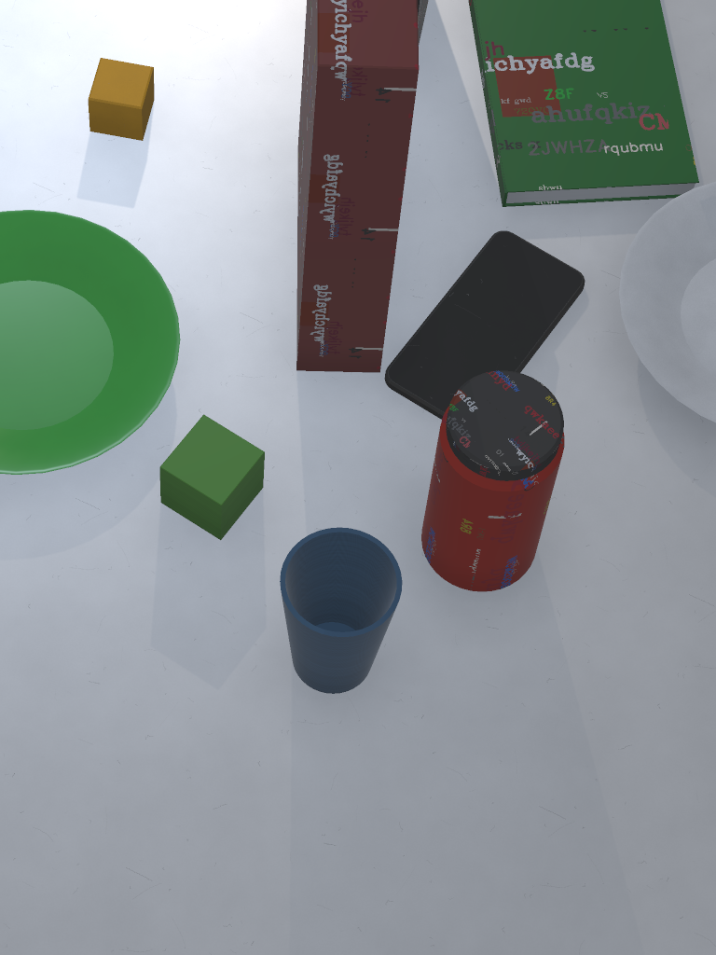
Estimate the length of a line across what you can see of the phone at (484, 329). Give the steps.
True span ≈ 7.0 cm
Edges: (444, 297), (526, 363)
Span in the image = sqrt((526 - 444)^2 + (363 - 297)^2) = 105 px
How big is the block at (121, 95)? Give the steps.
True span ≈ 4.9 cm
Edges: (114, 135), (127, 63)
Span in the image = sqrt((127 - 114)^2 + (135 - 63)^2) = 73 px
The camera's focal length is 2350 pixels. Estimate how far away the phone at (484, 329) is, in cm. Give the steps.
Distance from the camera = focal length * true span / span in the image = 2350 * 7.0 / 105 = 156.7 cm
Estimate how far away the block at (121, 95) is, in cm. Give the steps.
Distance from the camera = focal length * true span / span in the image = 2350 * 4.9 / 73 = 157.7 cm
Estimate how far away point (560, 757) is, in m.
1.373
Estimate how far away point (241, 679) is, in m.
1.386
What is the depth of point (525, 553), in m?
1.391
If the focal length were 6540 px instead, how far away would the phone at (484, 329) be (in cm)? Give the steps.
Distance from the camera = focal length * true span / span in the image = 6540 * 7.0 / 105 = 436.0 cm
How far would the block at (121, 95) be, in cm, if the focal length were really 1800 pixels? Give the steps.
Distance from the camera = focal length * true span / span in the image = 1800 * 4.9 / 73 = 120.8 cm
